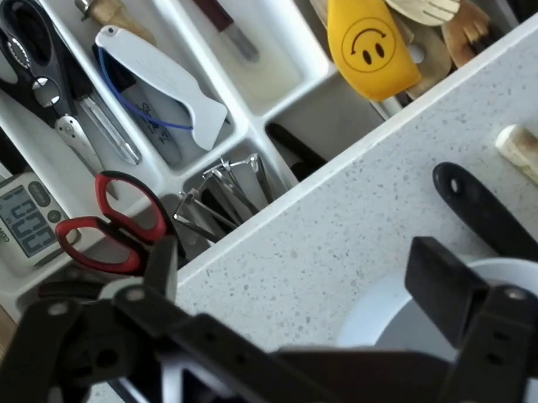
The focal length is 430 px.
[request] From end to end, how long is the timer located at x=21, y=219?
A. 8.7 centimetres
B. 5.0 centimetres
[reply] A
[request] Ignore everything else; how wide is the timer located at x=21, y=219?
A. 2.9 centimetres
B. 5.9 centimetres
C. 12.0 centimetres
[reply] B
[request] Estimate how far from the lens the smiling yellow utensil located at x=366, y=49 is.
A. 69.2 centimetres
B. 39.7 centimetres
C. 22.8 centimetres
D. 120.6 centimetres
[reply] B
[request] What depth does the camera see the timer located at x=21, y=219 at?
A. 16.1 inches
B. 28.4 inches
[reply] A
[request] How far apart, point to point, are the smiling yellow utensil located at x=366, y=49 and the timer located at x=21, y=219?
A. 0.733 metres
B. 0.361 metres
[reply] B
